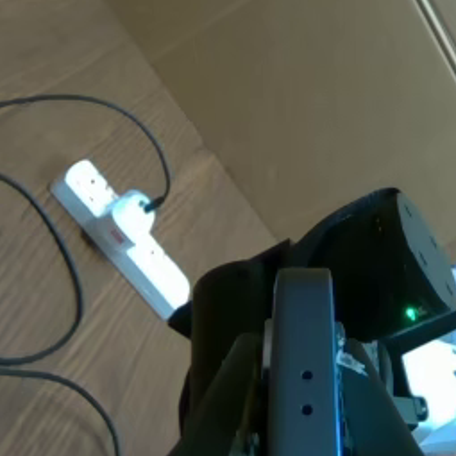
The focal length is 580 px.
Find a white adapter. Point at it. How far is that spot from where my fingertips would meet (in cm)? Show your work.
Where the fingertips would meet: at (303, 363), depth ≈ 9.5 cm
White adapter: at (111, 213), depth ≈ 61.3 cm
Ahead = object depth - fingertip depth = 61.3 - 9.5 = 51.8 cm
Right of the fingertips ≈ -20.7 cm
Down from the fingertips ≈ 2.5 cm
Straight-line distance = sqrt(ahead^2 + right^2 + down^2) = sqrt(51.8^2 + (-20.7)^2 + 2.5^2) = 55.8 cm
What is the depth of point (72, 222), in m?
0.621
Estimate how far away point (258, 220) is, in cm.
105.7
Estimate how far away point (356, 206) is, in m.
0.258
